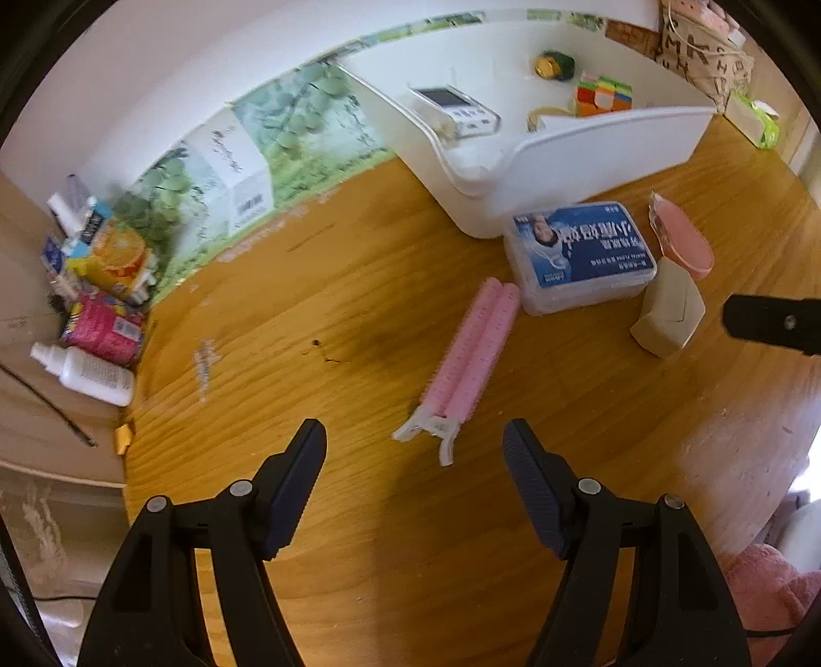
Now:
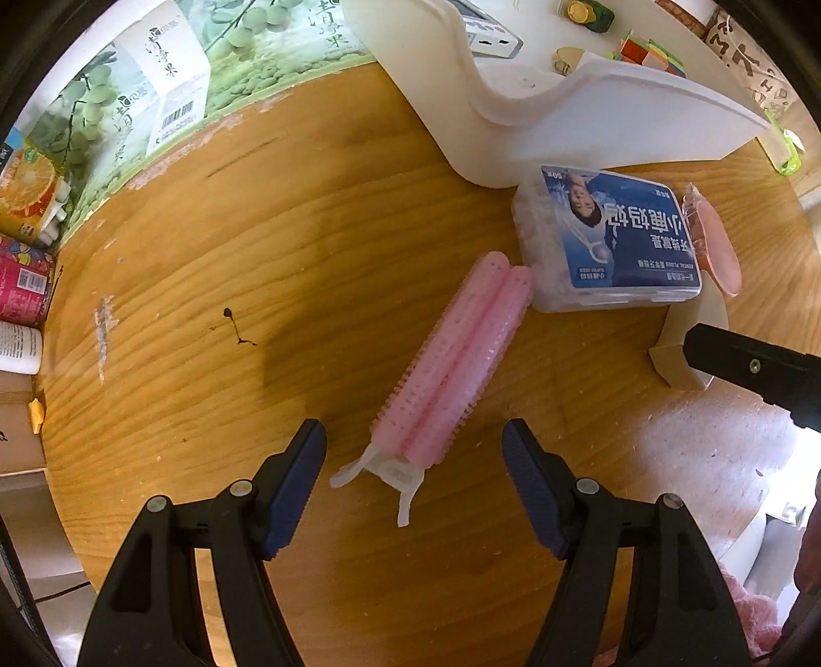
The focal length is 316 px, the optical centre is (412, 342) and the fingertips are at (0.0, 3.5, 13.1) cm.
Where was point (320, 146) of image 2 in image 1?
[368, 227]
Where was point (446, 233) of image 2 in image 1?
[460, 274]
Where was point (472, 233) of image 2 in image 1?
[478, 271]
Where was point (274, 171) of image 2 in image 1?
[338, 246]
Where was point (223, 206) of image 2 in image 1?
[304, 272]
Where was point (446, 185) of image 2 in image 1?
[456, 242]
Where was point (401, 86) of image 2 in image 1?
[416, 174]
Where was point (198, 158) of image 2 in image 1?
[277, 239]
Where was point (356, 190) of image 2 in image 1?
[396, 255]
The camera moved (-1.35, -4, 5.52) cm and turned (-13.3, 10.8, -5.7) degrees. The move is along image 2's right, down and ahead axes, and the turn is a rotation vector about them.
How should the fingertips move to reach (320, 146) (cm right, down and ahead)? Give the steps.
Same point in image 1: (368, 227)
Lens distortion: too large to triangulate
Depth: about 14.2 cm
Right of the camera: about -5.0 cm
Down from the camera: about -10.6 cm
From the fingertips = (right, down, depth) - fingertips = (-5.0, -10.6, 14.2) - (0.0, 3.5, 13.1) = (-5.0, -14.1, 1.1) cm
Between the fingers? no
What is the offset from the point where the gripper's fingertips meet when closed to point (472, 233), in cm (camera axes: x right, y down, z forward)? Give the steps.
Same point in image 1: (478, 271)
Lens distortion: small
With the camera's turn undone = (478, 271) rotated by (13.3, -10.8, 5.7) degrees = (431, 196)
Disparity in x = 431 - 472 = -41 px
Pixels from centre = 431 - 412 = 19 px
Depth = (focal length * move right - pixels from centre * move ahead) / disparity = (316 * (-1.35) - 19 * 5.52) / (-41) = (-426.6 - 104.88) / (-41) = -531.48 / (-41) = 13.0 cm
Right of the camera: about 2.6 cm
Down from the camera: about -4.8 cm
From the fingertips = (right, down, depth) - fingertips = (2.6, -4.8, 13.0) - (0.0, 3.5, 13.1) = (2.6, -8.3, -0.1) cm
Between the fingers? no
